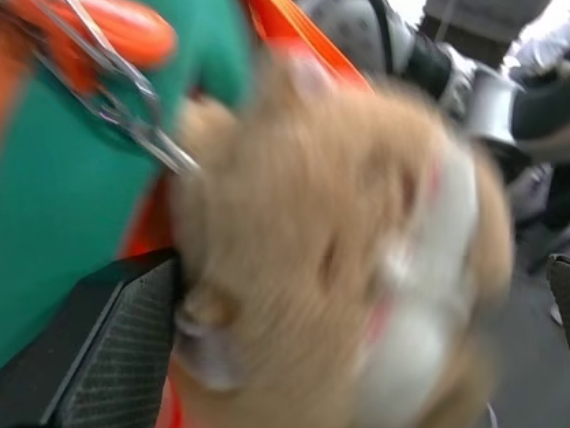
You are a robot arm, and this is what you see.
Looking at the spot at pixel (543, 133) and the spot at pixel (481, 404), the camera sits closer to the spot at pixel (481, 404).
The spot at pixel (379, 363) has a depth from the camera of 90 mm.
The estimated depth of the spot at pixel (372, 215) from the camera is 91 mm.
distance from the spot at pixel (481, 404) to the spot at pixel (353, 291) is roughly 42 mm
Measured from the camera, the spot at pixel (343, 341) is 87 mm away.
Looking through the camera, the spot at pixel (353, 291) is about 89 mm away.
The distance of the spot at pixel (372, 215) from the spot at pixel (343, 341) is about 22 mm.
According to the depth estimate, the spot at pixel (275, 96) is 98 mm from the camera.
